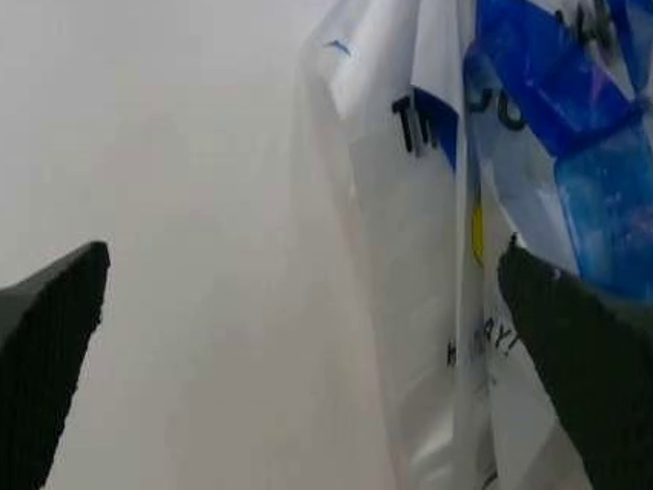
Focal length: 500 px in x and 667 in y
**Question:** distance from camera to pixel <260, 79> (millimetres)?
**Answer:** 384 mm

**Question:** what depth is pixel <85, 16> at
Report lengths in millimetres.
**Answer:** 342 mm

**Question:** What is the Euclidean distance between pixel <85, 16> and pixel <275, 320> (millimetres)?
**Answer:** 225 mm

**Question:** Say how much deeper pixel <318, 315> sits than pixel <92, 105>. Report lengths in millimetres.
**Answer:** 67 mm

**Question:** What's the depth to pixel <275, 320> (millimetres)?
**Answer:** 405 mm

**Question:** What's the as-the-crow-flies distance from pixel <92, 105> to pixel <272, 240> (millimetres)?
**Answer:** 156 mm

**Question:** Quick one: depth of pixel <272, 240> (millimetres)?
**Answer:** 399 mm

**Question:** What depth would a depth sensor at the camera report for pixel <464, 106> (millimetres)?
**Answer:** 372 mm

